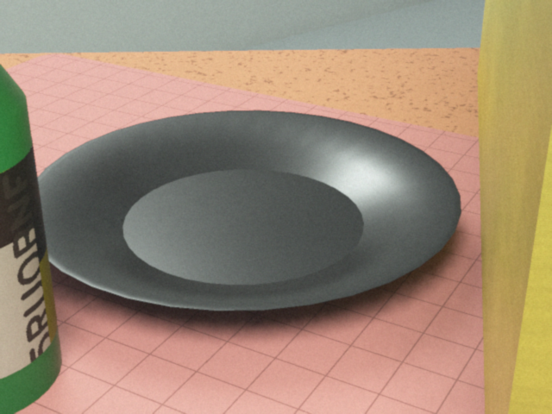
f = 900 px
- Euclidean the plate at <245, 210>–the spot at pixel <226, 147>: 6 cm
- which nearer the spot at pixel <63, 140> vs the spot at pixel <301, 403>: the spot at pixel <301, 403>
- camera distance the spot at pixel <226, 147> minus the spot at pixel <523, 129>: 20 cm
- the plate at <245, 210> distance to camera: 40 cm
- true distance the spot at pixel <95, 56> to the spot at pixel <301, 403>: 37 cm
